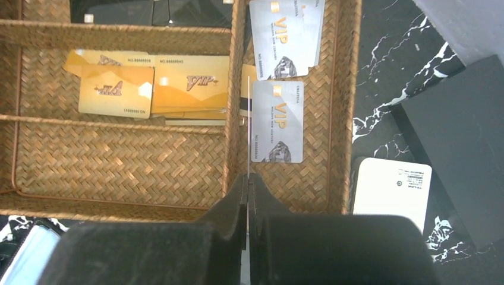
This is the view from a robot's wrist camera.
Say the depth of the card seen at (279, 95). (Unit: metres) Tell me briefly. Looking through the camera, the card seen at (279, 95) is about 0.269 metres away.
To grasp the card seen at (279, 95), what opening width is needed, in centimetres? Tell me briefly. The width of the card seen at (279, 95) is 5.3 centimetres.
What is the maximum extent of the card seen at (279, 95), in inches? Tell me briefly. Measured along its longest side, the card seen at (279, 95) is about 3.3 inches.
